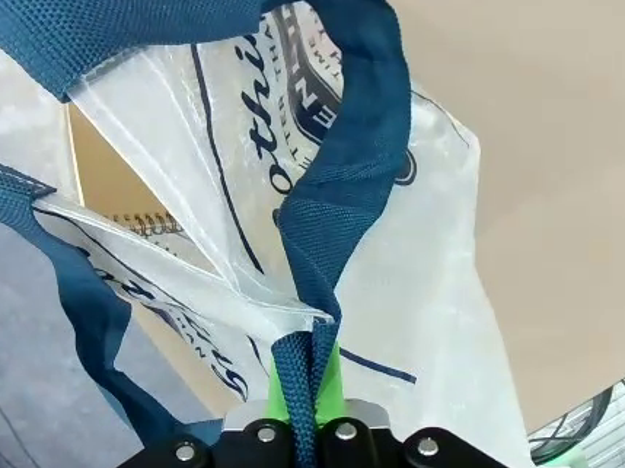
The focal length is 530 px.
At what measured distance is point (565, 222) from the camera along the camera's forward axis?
0.400 metres

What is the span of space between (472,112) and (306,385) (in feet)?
1.004

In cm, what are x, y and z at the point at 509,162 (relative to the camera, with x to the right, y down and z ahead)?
(15.1, -5.6, 38.5)

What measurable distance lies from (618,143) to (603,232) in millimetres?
77

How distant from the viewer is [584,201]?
1.294ft

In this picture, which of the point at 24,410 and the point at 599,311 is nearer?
the point at 599,311

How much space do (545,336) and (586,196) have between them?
130 millimetres

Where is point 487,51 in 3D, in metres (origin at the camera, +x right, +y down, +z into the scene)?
(0.128, -0.135, 0.359)

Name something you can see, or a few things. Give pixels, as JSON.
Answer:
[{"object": "flat brown kraft-coloured pack", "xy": [121, 201]}]

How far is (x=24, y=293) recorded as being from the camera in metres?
1.421

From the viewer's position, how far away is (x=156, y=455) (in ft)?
0.328

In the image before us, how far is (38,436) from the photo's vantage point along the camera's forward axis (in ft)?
5.207

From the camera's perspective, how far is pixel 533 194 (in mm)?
393

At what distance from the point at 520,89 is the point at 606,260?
17.1cm

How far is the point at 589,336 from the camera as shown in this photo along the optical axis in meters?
0.434

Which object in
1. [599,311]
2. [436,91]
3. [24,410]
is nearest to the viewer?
[436,91]

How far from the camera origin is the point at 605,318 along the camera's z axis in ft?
1.408
